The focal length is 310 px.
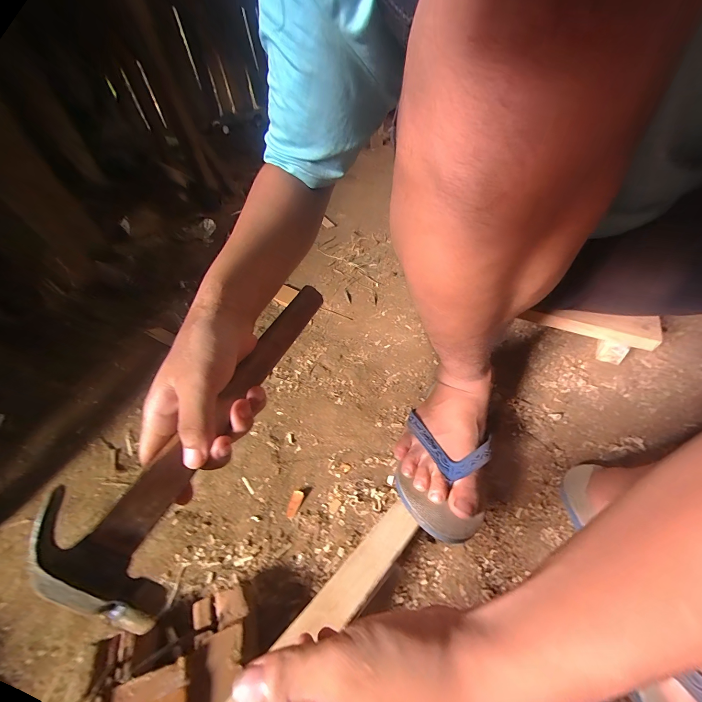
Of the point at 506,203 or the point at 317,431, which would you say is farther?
the point at 317,431

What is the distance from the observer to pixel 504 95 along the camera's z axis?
10.2 cm

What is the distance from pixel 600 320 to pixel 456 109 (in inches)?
17.80

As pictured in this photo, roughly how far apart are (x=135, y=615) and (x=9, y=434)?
1.642ft

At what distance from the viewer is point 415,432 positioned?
1.247ft

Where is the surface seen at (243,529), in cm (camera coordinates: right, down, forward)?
(-12.5, 20.8, 35.6)

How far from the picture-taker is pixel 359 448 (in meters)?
0.421

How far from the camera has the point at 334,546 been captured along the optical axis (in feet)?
1.104

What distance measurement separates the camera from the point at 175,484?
206 mm

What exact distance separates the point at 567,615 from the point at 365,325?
0.524 m

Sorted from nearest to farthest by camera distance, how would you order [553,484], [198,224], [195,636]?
[195,636], [553,484], [198,224]

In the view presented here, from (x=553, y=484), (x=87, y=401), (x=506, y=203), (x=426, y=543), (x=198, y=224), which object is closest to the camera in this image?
(x=506, y=203)

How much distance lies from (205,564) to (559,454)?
1.485 feet

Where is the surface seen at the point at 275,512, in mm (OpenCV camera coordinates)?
(-91, 195, 370)

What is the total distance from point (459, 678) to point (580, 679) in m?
0.045

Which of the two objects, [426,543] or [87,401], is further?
[87,401]

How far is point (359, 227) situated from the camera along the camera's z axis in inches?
42.66

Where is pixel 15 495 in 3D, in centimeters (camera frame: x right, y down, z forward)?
(-42.3, 18.3, 38.5)

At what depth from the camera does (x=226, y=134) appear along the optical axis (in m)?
2.273

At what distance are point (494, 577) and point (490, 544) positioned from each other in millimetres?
30

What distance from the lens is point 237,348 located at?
233 millimetres

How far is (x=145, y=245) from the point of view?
0.831m
